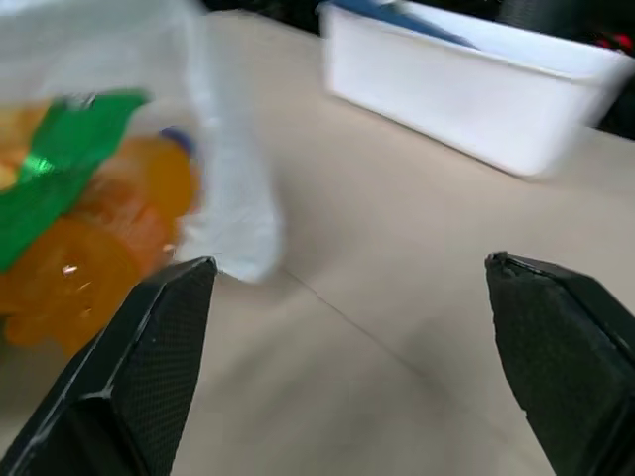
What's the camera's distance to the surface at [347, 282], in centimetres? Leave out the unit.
20.1

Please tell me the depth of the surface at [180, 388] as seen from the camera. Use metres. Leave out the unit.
0.074

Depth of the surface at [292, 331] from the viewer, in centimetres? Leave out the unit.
17.7

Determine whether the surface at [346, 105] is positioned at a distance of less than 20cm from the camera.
No

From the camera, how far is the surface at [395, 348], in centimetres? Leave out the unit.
16.9

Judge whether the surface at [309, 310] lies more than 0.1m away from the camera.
Yes

